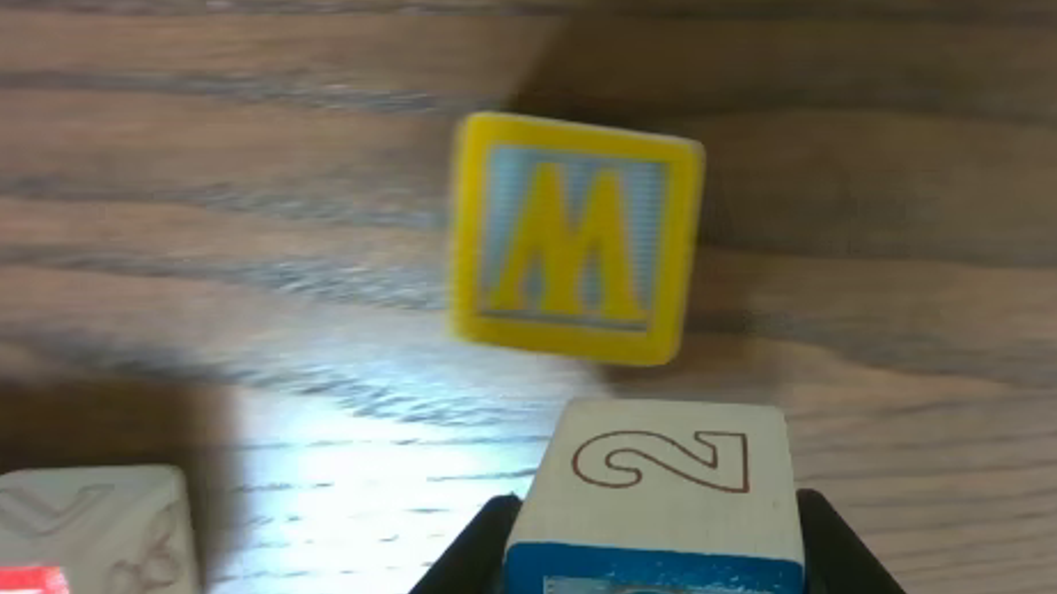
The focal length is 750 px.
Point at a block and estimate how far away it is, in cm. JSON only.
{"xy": [654, 558], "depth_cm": 7.1}
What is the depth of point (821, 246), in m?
0.129
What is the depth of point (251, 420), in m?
0.129
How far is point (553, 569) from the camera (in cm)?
7.3
